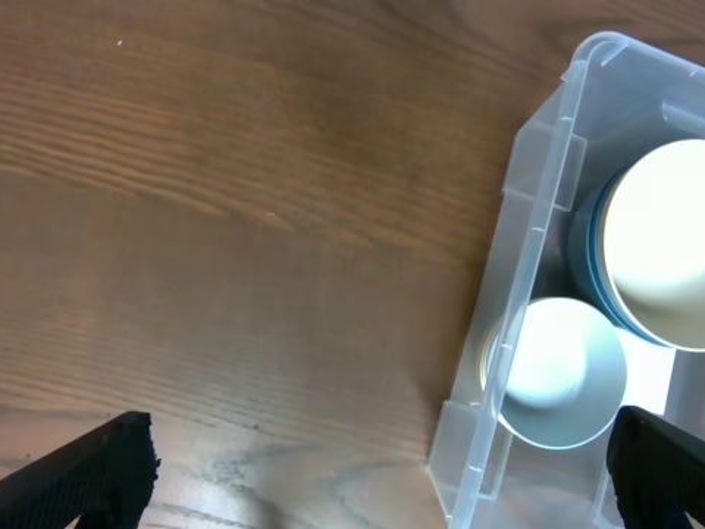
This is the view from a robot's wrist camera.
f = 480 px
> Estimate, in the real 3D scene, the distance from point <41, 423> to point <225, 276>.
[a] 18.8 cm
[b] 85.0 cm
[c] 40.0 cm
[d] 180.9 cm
a
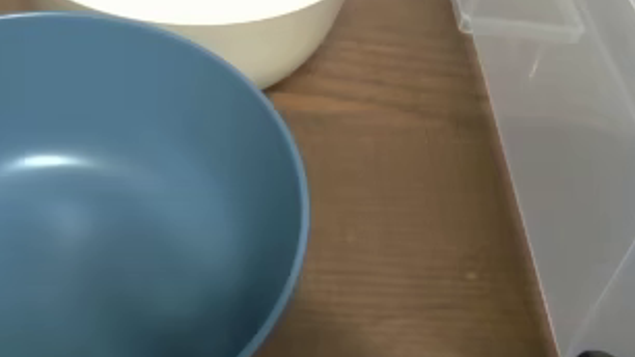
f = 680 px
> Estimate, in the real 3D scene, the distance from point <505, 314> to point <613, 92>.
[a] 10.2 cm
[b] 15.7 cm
a
